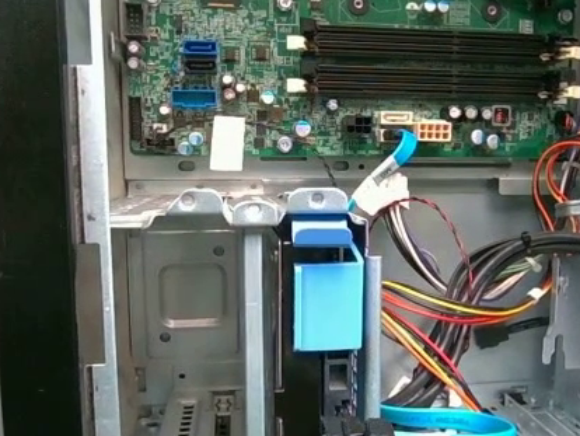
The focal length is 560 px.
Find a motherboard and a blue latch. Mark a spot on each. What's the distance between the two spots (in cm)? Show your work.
Motherboard: at (325, 14), depth ≈ 29.0 cm
Blue latch: at (328, 288), depth ≈ 16.2 cm
Offset in the image plane ≈ 13.0 cm
Depth offset = 29.0 − 16.2 = 12.8 cm
Straight-line distance = √(offset in the image plane² + depth offset²) = √(13.0² + 12.8²) = 18.2 cm
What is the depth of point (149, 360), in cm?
31.1
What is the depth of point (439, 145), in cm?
30.9
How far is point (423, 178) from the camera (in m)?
0.320
